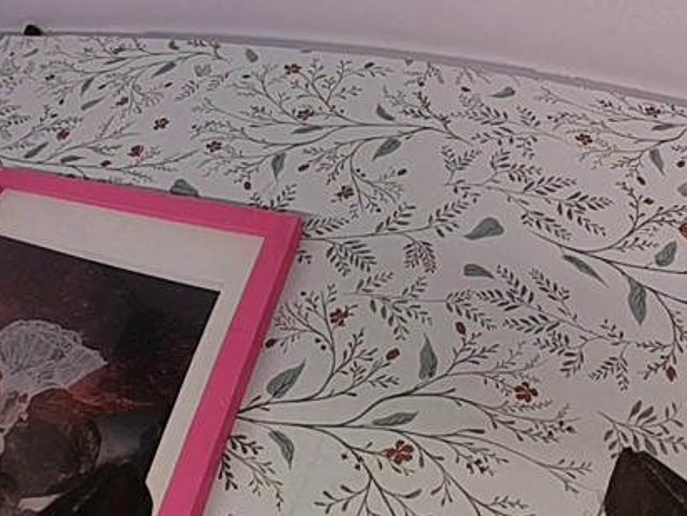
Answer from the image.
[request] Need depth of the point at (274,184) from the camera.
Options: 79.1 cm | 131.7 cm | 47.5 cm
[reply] 47.5 cm
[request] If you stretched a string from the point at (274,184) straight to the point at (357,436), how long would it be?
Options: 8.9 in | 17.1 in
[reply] 8.9 in
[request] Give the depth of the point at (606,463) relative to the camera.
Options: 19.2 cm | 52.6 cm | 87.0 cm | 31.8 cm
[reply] 31.8 cm
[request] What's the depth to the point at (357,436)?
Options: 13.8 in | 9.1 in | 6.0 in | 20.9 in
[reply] 13.8 in
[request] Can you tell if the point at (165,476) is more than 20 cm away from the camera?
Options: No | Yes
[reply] Yes
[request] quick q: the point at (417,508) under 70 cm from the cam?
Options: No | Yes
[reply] Yes
